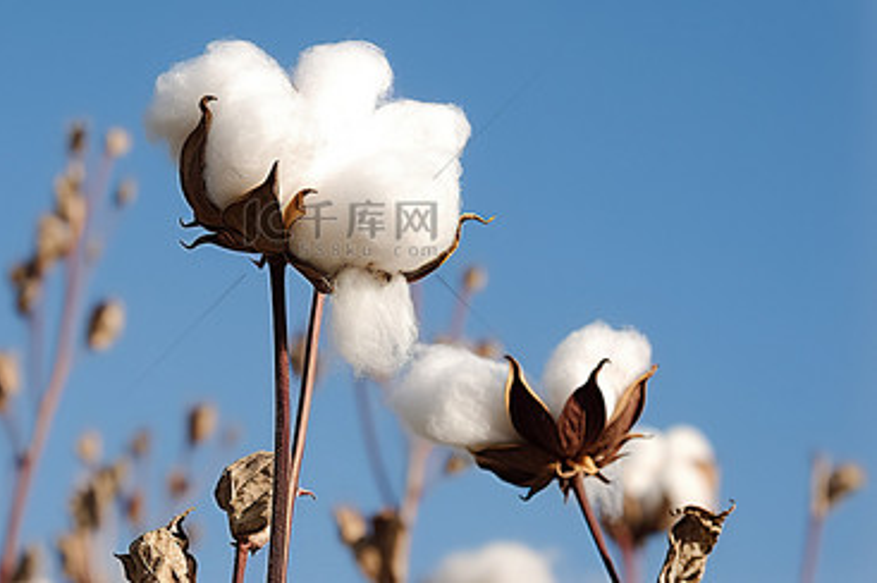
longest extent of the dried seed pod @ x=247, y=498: 2.4 cm
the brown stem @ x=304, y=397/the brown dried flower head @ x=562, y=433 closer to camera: The brown stem
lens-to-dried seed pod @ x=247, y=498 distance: 52.9 cm
